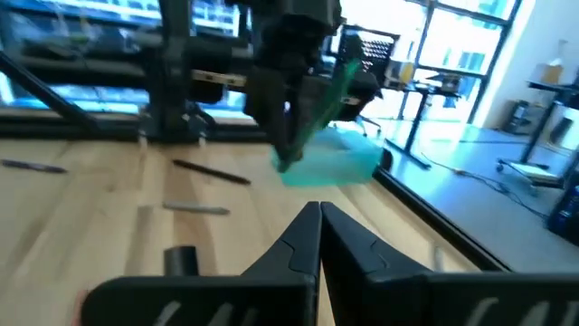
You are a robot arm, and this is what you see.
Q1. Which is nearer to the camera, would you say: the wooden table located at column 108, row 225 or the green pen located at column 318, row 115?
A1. the green pen

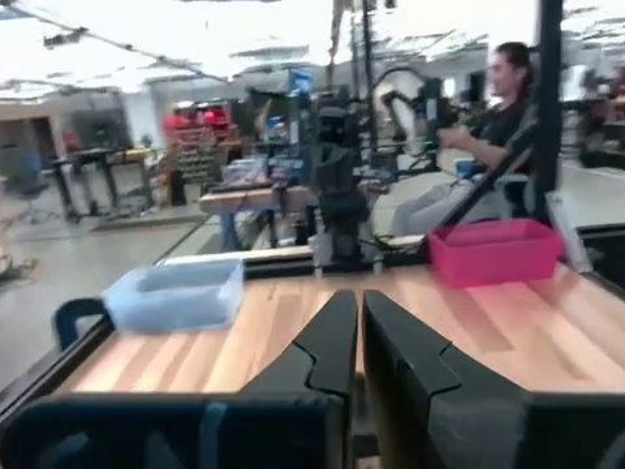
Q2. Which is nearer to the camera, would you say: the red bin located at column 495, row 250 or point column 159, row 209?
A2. the red bin located at column 495, row 250

